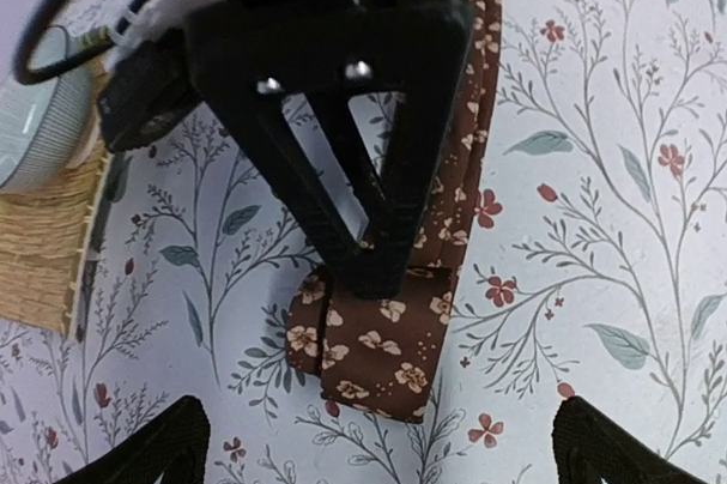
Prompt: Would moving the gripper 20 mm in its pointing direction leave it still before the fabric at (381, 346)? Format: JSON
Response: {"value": true}

